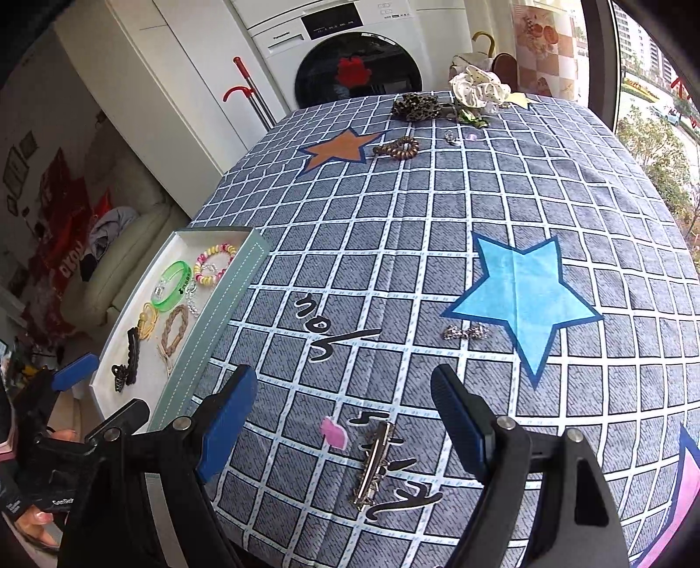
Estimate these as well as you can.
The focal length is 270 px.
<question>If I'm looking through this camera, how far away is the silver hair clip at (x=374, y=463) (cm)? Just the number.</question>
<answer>14.6</answer>
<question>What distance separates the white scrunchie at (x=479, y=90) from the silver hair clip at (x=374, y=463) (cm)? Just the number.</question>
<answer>46.5</answer>
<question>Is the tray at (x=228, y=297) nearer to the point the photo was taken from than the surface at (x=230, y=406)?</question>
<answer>No.</answer>
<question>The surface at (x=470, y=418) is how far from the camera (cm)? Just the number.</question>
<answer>7.2</answer>
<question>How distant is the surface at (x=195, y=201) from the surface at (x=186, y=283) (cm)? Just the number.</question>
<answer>81.5</answer>
